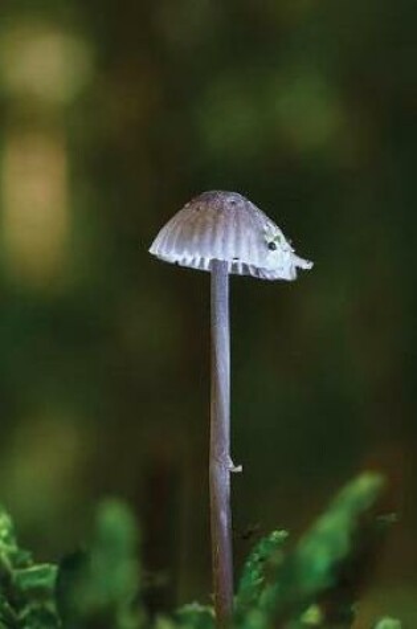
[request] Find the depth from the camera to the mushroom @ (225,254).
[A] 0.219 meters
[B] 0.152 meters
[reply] [B] 0.152 meters
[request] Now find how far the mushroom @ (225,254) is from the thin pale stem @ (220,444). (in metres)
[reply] 0.018 meters
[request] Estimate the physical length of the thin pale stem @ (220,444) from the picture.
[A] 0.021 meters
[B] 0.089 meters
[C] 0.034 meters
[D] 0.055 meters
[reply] [C] 0.034 meters
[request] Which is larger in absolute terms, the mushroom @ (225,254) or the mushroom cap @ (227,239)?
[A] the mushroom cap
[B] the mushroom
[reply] [B] the mushroom
